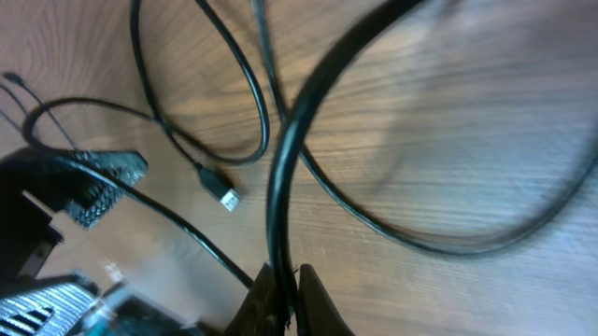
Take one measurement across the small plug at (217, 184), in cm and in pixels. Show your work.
True size ≈ 4.4 cm
Edges: (201, 168), (237, 204)
Apparent size = √((237 − 201)² + (204 − 168)²) = 51 px
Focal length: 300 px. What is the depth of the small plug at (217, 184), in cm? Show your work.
Distance from the camera = focal length × true size / apparent size = 300 × 4.4 / 51 = 25.9 cm
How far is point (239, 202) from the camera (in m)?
0.255
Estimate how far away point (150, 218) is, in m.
0.414
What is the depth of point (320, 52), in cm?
14.3
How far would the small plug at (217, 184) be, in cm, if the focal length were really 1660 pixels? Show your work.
Distance from the camera = focal length × true size / apparent size = 1660 × 4.4 / 51 = 143.2 cm
